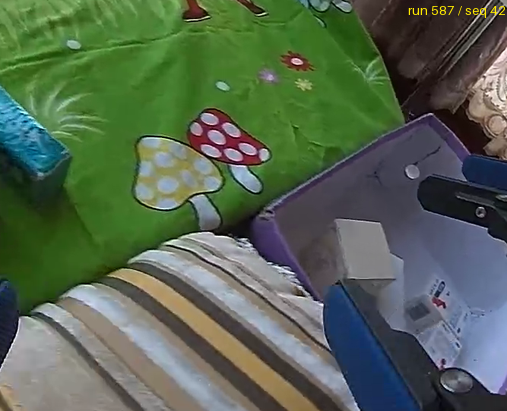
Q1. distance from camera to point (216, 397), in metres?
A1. 0.158 m

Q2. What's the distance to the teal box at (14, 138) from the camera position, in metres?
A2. 0.214 m

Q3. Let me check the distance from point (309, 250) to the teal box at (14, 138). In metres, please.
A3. 0.241 m

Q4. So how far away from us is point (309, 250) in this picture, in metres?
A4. 0.376 m

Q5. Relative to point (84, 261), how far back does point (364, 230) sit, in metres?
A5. 0.129 m

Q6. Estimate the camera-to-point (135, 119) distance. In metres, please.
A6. 0.303 m

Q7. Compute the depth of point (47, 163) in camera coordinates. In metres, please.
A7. 0.218 m

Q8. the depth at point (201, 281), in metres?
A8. 0.212 m

